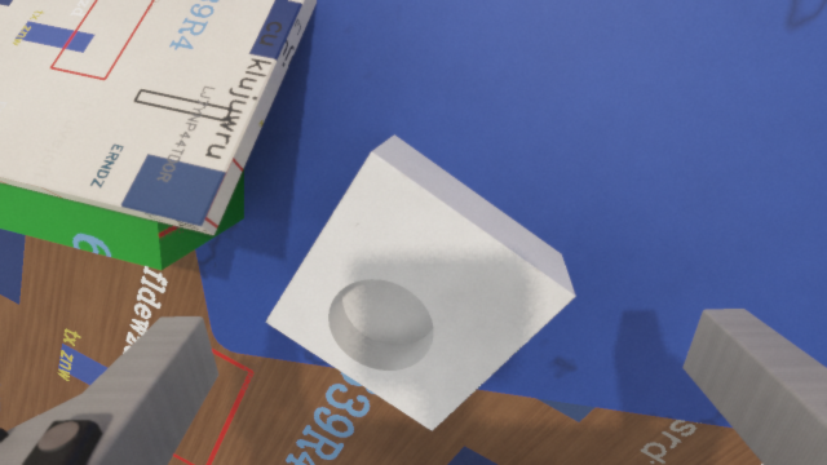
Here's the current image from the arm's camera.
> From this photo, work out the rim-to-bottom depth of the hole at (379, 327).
1.3 cm
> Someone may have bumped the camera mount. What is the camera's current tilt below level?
65 degrees
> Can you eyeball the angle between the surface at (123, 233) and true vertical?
90 degrees
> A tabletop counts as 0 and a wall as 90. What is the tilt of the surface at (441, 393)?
0 degrees
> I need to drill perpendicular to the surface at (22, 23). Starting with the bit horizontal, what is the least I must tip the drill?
47 degrees
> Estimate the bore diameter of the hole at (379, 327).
3.3 cm
